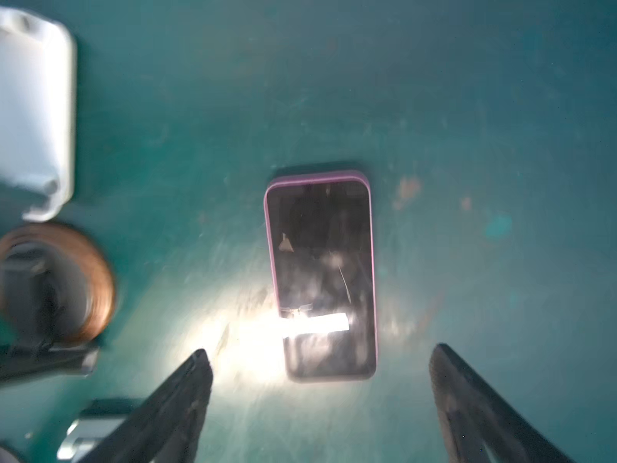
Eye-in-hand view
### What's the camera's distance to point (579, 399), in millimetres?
211 mm

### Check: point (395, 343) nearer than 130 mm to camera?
No

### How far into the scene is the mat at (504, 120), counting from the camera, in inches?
6.4 in

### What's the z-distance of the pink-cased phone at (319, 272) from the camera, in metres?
0.193 m

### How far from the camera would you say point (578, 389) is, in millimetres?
209 mm

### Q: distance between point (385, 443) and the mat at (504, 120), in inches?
10.0 in

